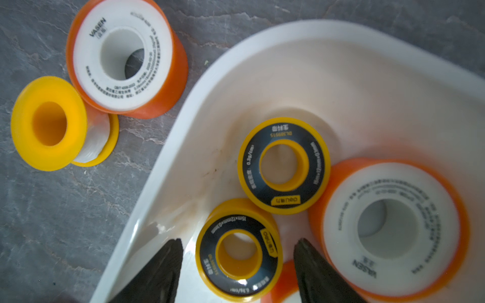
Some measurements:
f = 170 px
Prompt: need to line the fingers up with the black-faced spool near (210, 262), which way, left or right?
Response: left

